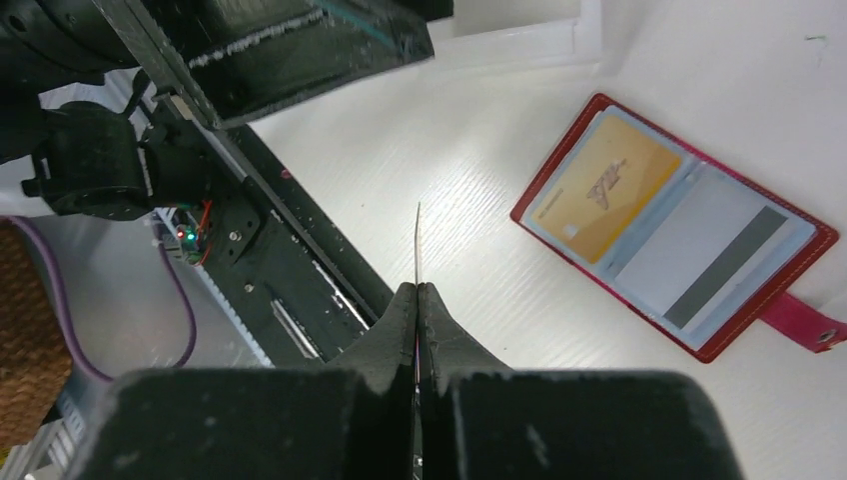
Which of the yellow-orange card at <621, 165> or the card holder at <695, 245> would throw a shadow covering more area if both stood equally far from a single light?
(a) the yellow-orange card
(b) the card holder

(b) the card holder

Suppose someone pokes the card holder at <695, 245> so it slides left in the picture; does it go away from the centre or toward the centre of the frame?
(a) away from the centre
(b) toward the centre

(b) toward the centre

